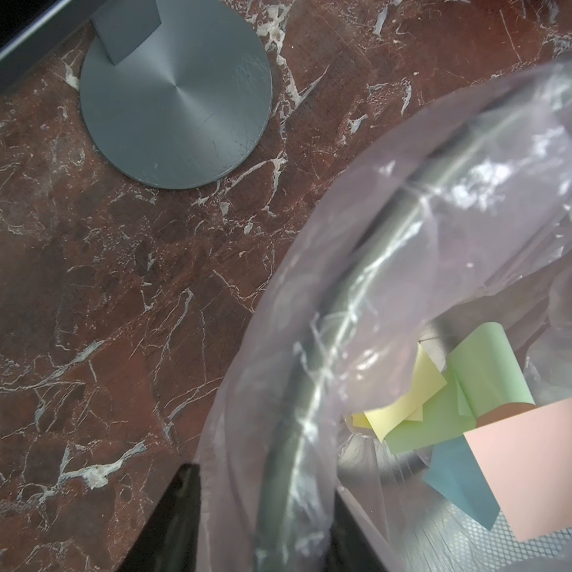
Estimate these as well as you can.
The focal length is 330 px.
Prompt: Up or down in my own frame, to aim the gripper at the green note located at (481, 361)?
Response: down

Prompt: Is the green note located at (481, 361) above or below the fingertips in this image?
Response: above

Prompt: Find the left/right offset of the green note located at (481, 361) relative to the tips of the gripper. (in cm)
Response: right: 15.7 cm

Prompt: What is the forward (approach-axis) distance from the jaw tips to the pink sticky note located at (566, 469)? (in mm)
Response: 53 mm

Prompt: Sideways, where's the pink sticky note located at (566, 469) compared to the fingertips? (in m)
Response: right: 0.170 m

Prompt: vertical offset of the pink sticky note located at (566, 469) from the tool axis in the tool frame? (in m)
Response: down: 0.071 m

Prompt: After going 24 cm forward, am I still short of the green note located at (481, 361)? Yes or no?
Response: no

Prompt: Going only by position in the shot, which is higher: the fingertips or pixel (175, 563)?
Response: the fingertips

